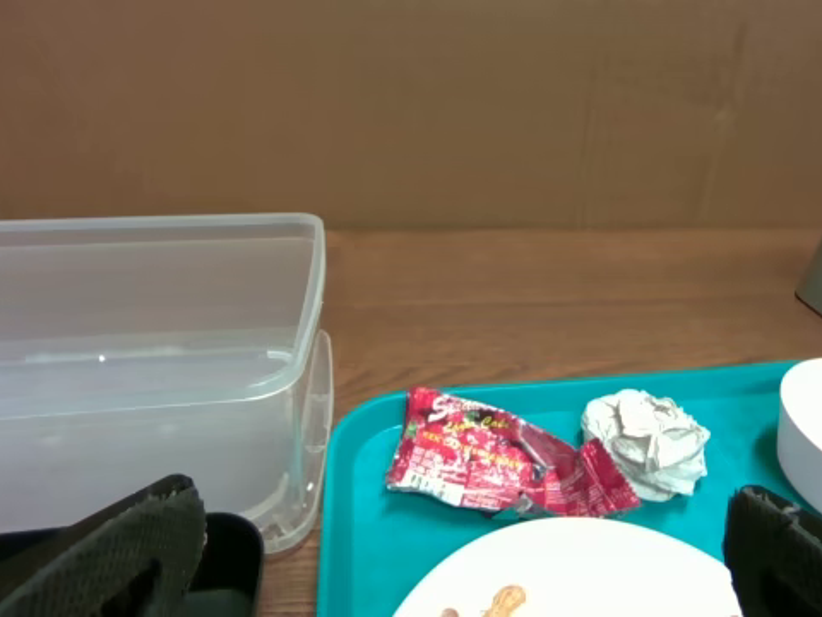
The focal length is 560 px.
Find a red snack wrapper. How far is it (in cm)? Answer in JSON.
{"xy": [476, 460], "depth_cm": 30.5}
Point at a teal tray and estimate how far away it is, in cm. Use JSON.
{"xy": [393, 532], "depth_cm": 28.2}
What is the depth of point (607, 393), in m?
0.369
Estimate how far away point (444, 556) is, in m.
0.270
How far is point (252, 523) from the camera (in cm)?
23.2
